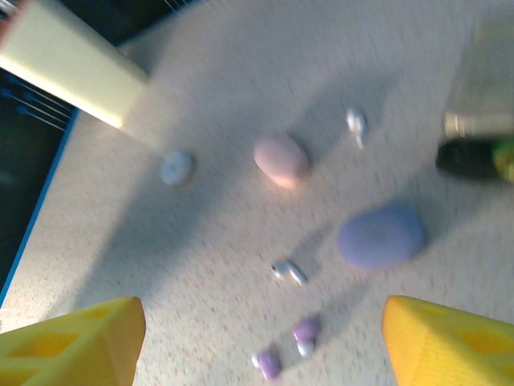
Operator: Where the white earbud at pixel 287,272 is the reference, is the closed lavender case at pixel 381,235 right or left of it in the photo?
Robot: right
Operator: Toward which side of the frame must the closed lavender case at pixel 381,235 be moved to get to the small pale round case at pixel 177,166? Say left or right.
Robot: left
Operator: Pretend the robot grabs the small pale round case at pixel 177,166 and brings it to the closed pink case at pixel 281,159. Does the gripper carry it left or right in the frame?
Robot: right
